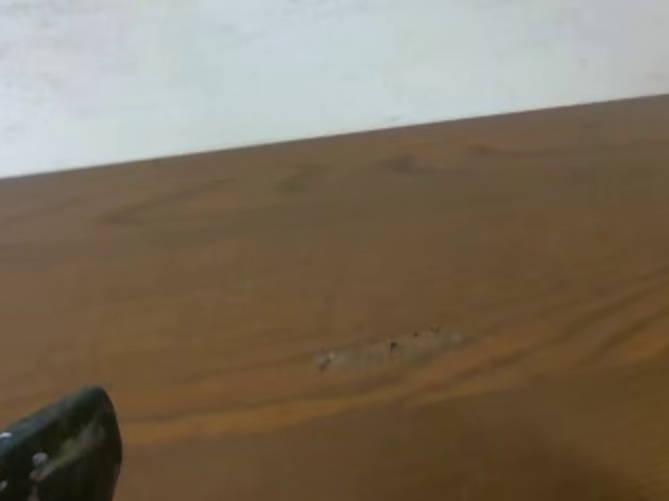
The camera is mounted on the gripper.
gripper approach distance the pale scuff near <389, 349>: 9 inches
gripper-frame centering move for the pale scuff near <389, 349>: left 1 inch and down 6 inches
